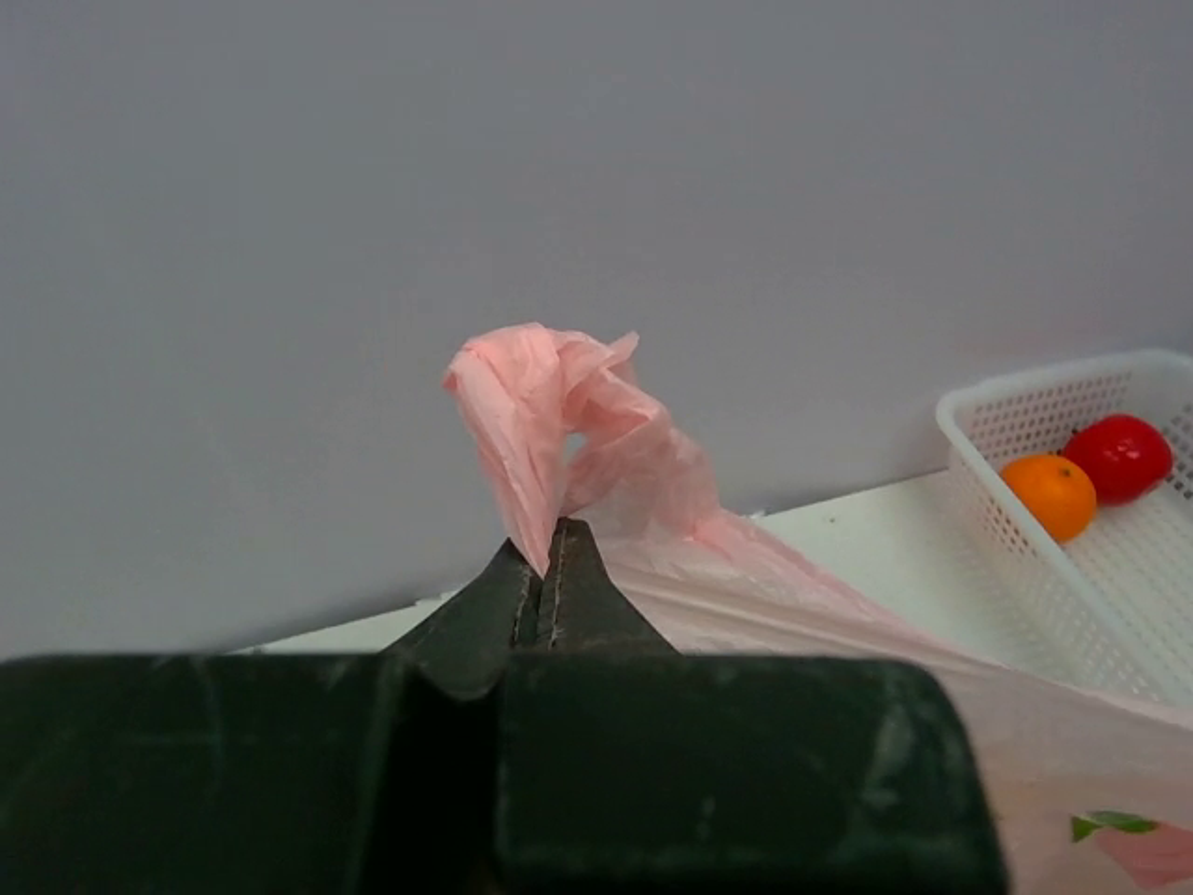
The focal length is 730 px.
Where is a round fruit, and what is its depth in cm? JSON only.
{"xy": [1050, 483], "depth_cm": 58.1}
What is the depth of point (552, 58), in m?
0.347
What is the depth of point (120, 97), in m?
0.308
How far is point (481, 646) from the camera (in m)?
0.084
